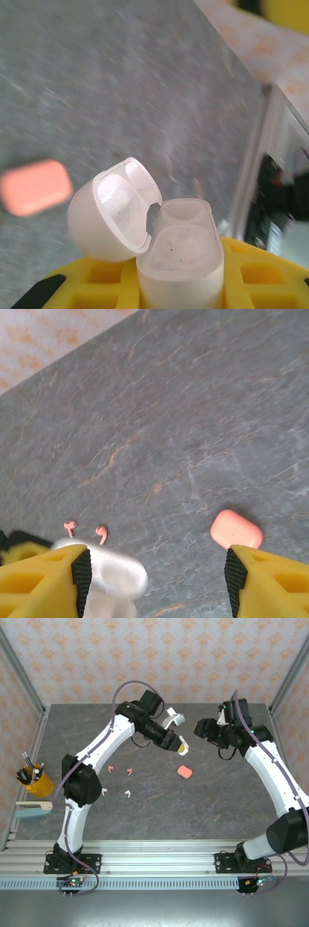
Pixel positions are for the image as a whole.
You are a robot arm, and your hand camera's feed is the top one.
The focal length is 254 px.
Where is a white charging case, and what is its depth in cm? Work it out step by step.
Position in the image: (179, 254)
Endpoints: (89, 182), (220, 289)
Size in pixels = sqrt((220 - 89)^2 + (289 - 182)^2) = 169 px
Actual size: about 4.0 cm
Depth = focal length * actual size / size in pixels = 254 * 4.0 / 169 = 6.0 cm
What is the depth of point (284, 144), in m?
0.62
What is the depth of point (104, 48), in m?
0.34
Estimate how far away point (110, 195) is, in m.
0.07
